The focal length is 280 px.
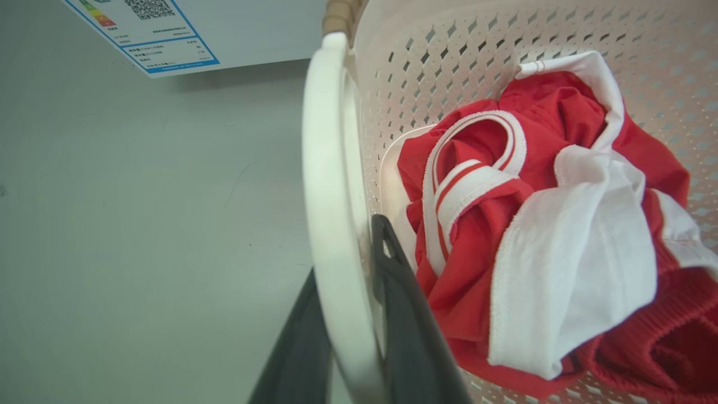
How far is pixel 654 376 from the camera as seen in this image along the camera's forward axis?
0.11 meters

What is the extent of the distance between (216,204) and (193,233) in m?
0.03

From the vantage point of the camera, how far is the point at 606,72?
0.555ft

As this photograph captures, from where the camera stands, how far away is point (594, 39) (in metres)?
0.16

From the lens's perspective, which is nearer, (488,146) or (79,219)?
(488,146)

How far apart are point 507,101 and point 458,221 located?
0.11 metres

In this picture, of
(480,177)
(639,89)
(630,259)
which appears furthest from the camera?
(639,89)

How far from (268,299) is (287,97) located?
0.18 meters

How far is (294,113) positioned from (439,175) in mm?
163

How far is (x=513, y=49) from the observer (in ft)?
0.55

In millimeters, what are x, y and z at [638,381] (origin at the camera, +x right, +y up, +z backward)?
(123, -74, -111)

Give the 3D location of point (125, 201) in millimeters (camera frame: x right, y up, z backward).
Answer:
(-201, 11, -225)

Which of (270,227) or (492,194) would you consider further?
(270,227)

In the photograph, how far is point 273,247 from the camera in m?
0.23

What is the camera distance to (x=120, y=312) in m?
0.20

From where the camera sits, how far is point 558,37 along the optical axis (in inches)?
6.32

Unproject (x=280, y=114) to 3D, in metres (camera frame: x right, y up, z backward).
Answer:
(-0.074, 0.092, -0.249)

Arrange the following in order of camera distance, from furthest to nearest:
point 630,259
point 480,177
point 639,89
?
point 639,89 → point 480,177 → point 630,259

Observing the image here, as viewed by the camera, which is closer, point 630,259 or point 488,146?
point 630,259

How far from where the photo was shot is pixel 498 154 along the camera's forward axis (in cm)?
14.9

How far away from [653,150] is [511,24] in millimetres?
117

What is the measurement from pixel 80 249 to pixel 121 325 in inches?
2.96

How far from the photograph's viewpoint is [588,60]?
17.1 cm
